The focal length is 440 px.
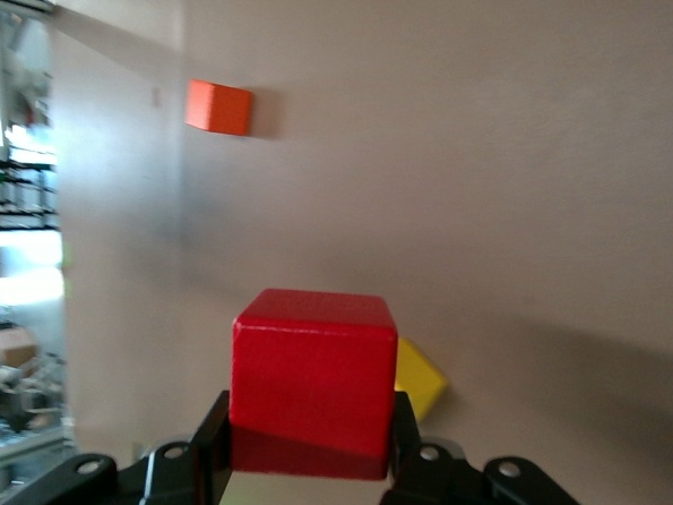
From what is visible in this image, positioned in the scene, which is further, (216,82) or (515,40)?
(216,82)

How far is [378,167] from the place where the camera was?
358 millimetres

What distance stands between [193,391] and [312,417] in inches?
22.14

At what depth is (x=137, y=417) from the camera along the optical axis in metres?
0.827

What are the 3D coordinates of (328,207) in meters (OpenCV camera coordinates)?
(-0.007, -0.041, 0.403)

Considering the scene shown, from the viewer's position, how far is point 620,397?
0.239m

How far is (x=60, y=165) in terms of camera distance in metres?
1.140

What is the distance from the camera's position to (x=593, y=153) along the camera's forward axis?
0.242 meters

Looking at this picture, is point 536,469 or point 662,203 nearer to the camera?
point 536,469

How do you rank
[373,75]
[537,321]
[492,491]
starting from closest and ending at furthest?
[492,491]
[537,321]
[373,75]

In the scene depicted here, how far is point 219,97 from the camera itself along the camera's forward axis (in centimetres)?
45.6

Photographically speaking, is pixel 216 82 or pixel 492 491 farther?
pixel 216 82

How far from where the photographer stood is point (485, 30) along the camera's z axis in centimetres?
28.4

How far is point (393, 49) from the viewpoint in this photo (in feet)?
1.114

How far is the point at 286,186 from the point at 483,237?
0.727 ft

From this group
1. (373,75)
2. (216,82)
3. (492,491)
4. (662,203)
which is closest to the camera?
(492,491)

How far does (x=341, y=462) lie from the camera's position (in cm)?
13.4

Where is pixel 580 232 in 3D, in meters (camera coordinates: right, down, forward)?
(0.141, -0.011, 0.249)

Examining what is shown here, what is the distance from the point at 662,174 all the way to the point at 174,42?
612 millimetres

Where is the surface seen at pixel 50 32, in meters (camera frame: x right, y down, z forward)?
(-0.725, -0.558, 1.120)

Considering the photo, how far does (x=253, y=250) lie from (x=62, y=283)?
970 mm

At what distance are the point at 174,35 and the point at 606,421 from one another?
0.664 meters

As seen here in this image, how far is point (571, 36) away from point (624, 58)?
33 mm
